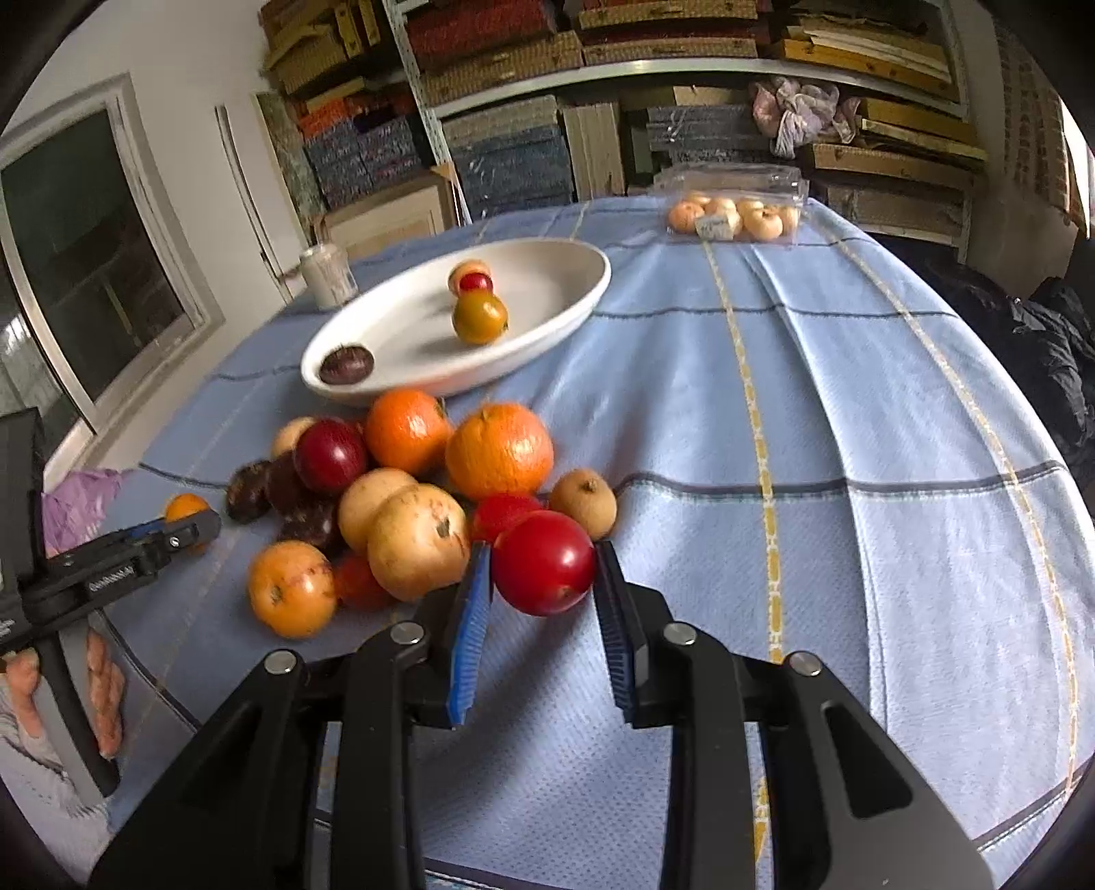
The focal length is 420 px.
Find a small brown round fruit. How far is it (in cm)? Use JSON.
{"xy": [583, 496], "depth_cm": 15.5}
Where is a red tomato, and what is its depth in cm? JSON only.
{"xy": [545, 561], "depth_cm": 11.1}
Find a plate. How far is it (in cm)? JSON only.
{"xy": [549, 283], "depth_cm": 34.7}
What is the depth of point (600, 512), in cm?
15.4
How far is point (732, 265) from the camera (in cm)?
32.3
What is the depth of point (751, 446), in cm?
18.1
